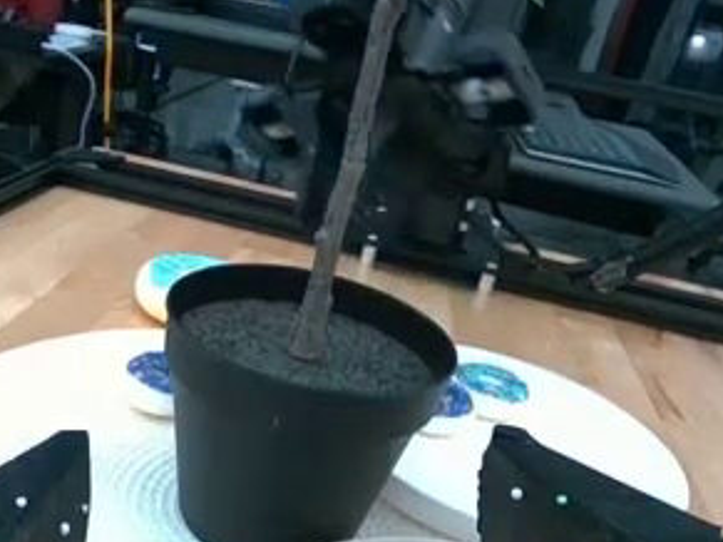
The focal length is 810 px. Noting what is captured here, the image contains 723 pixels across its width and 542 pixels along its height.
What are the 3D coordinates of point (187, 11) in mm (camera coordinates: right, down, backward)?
(-254, -375, -1164)

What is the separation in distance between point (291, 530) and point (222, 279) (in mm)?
118

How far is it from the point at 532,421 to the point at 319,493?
8.00 inches

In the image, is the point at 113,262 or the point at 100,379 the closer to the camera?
the point at 100,379

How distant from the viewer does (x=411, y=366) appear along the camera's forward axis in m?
0.350

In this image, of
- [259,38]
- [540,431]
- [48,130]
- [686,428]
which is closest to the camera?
[540,431]

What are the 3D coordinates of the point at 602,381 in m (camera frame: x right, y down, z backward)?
(0.172, 0.082, -0.625)

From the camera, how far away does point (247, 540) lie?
32.5cm

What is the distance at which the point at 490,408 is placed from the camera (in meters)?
0.482

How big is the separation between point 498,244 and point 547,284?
0.189 ft

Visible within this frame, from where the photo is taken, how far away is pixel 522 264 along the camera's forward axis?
0.778m

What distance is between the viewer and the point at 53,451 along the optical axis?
8.9 centimetres

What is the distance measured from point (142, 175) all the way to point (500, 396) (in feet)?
1.524

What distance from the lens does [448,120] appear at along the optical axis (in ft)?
1.535

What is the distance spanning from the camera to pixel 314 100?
48.0cm

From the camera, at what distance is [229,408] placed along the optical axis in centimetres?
29.5

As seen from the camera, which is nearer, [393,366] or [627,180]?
[393,366]

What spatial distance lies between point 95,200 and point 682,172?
70.7 cm

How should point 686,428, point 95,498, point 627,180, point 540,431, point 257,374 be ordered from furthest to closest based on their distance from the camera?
point 627,180 → point 686,428 → point 540,431 → point 95,498 → point 257,374

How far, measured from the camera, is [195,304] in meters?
0.349

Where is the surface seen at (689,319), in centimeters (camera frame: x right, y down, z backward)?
(28.4, 4.5, -77.3)

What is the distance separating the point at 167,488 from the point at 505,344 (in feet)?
1.146

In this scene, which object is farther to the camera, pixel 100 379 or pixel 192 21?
pixel 192 21
